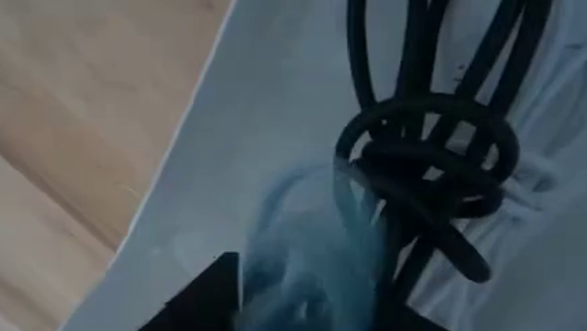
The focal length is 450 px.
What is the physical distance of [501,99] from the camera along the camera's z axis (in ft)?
0.489

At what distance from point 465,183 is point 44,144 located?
179mm

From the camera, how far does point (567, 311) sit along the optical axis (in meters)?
0.185

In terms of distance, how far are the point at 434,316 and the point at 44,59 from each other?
201mm

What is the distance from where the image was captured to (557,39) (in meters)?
0.159

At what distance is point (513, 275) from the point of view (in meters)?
0.184

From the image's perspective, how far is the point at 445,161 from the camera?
0.136 m

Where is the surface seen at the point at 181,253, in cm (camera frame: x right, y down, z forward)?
(-5.3, 4.1, 20.3)

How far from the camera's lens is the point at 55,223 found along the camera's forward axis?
0.209m

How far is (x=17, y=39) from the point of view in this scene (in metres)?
0.185

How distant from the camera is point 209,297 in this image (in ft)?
0.251

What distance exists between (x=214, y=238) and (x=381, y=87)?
0.314 ft

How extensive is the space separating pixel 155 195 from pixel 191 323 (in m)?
0.140

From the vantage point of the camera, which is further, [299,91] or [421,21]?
[299,91]

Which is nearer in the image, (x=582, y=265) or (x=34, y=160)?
(x=582, y=265)

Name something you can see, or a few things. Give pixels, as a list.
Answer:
- pale blue cable (313,274)
- black loop cable (429,157)
- white cable (580,81)

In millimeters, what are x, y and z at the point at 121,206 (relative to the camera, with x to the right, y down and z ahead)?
(-81, 19, 201)

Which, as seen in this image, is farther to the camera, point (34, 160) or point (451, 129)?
point (34, 160)
